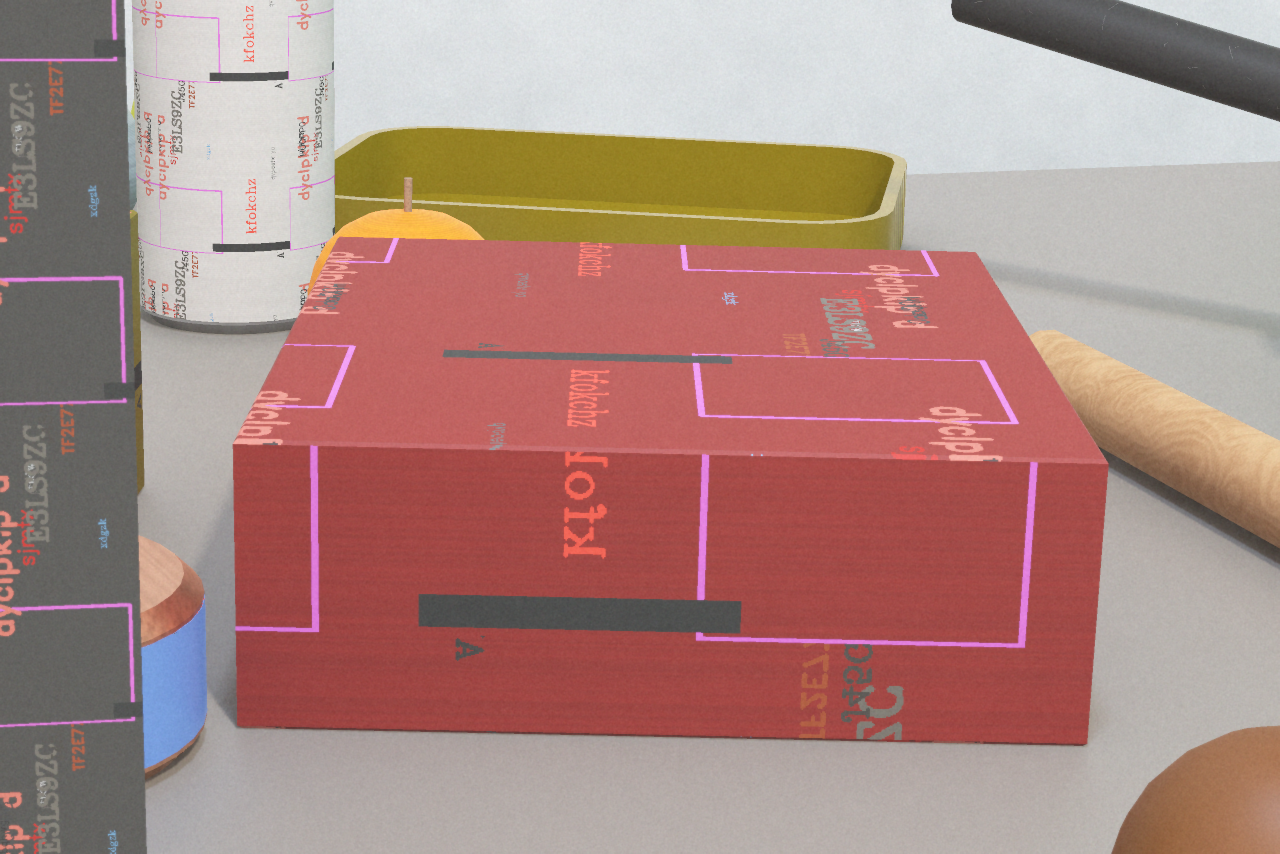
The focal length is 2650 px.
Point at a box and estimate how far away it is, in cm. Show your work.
Pixel: (665, 500)
Endpoints: (233, 481), (1105, 499)
Span in pixels = sqrt((1105 - 233)^2 + (499 - 481)^2) = 872 px
Real span: about 17.7 cm
Distance from the camera = focal length * real span / span in pixels = 2650 * 17.7 / 872 = 53.8 cm
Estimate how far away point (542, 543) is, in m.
0.540
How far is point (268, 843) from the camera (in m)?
0.498
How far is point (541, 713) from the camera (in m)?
0.550
